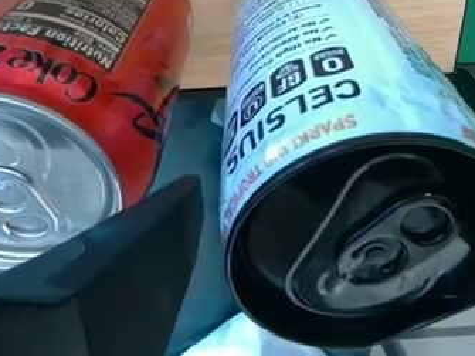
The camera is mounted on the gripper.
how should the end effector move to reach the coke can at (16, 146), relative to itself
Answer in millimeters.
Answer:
left 74 mm, then up 14 mm, then back 3 mm
